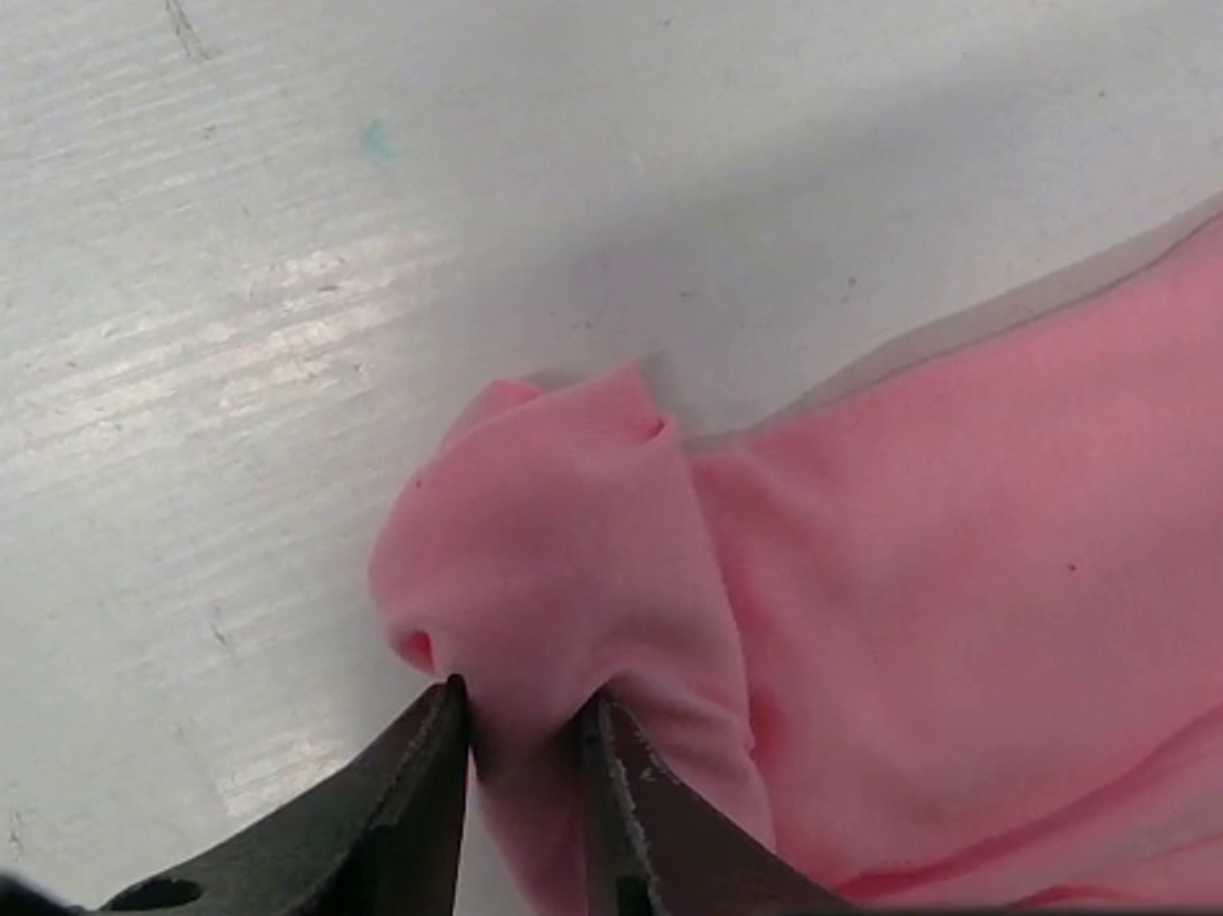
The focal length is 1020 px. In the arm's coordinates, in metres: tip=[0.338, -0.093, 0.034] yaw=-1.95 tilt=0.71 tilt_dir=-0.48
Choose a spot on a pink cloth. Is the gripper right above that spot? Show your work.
Pink cloth: pixel (1026, 623)
Spot straight below the gripper: (521, 695)
Error right in the image ~ 0.088 m
Error up in the image ~ 0.008 m
Image right, in the arm's axes = (cos(yaw), sin(yaw)) = (cos(-1.95), sin(-1.95)) = (-0.370, -0.929)
Image up, in the arm's axes = (-sin(yaw), cos(yaw)) = (0.929, -0.370)
Move = error right * image right + error up * image up = 0.088 * (-0.370, -0.929) + 0.008 * (0.929, -0.370) = (-0.025, -0.085) m
Goal = tip + move = (0.338, -0.093) + (-0.025, -0.085) = (0.313, -0.178) m
Length of the move = sqrt((-0.025)**2 + (-0.085)**2) = 0.089 m
Lined up (within 0.02 m)? 0.089 >= 0.02, so no
